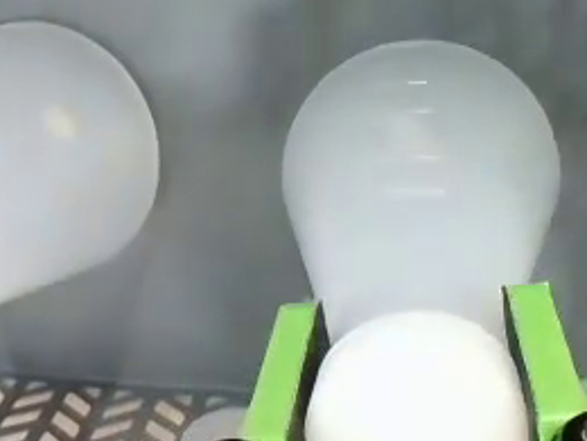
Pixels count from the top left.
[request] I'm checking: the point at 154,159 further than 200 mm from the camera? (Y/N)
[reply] Y
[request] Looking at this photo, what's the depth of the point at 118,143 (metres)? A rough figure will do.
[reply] 0.24
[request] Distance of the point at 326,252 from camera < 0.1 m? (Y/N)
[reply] N
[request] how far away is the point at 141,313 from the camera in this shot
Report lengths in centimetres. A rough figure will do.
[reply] 29
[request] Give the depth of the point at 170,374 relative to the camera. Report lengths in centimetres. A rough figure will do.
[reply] 30
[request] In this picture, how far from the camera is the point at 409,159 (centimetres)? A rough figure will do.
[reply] 19
